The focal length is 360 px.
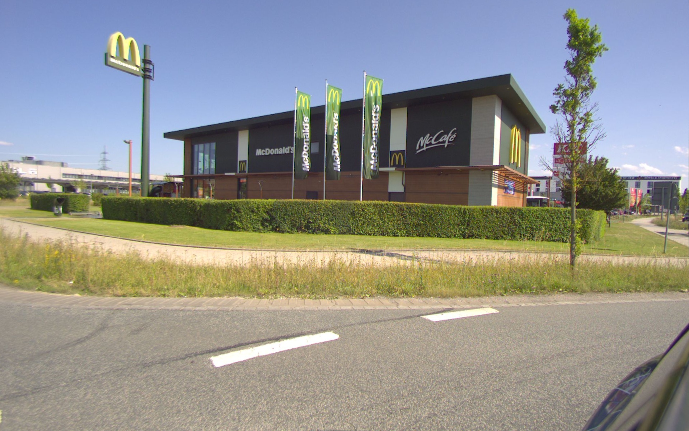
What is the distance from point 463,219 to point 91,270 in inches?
595

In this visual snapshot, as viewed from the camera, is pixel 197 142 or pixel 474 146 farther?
pixel 197 142

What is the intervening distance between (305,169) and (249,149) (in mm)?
12424

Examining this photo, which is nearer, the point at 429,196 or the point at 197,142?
the point at 429,196

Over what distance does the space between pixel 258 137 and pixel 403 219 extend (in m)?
24.3

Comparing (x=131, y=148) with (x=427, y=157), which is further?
(x=131, y=148)

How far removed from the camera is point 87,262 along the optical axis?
7.09m

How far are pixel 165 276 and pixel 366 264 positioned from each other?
14.1 feet

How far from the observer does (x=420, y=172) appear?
1041 inches

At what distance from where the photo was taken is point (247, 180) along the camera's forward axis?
1504 inches

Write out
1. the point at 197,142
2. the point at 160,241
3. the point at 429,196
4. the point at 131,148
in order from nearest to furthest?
the point at 160,241 < the point at 429,196 < the point at 131,148 < the point at 197,142

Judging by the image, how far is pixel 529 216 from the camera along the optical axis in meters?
17.5

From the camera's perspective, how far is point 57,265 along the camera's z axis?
24.3ft

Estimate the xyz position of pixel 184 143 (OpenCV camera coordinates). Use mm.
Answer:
(-19874, -8410, 45564)

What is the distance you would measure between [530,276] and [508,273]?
0.42 metres

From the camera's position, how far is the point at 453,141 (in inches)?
983

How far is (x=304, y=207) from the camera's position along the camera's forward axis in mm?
16745

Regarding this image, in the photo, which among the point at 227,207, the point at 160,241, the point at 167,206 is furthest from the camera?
the point at 167,206

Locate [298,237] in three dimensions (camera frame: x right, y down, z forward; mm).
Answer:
(-1739, 1040, 14826)

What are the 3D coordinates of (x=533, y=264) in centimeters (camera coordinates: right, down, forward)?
(479, 126, 882)

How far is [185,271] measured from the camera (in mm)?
7819

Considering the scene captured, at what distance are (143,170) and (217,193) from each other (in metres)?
11.8

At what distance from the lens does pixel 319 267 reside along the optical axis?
309 inches
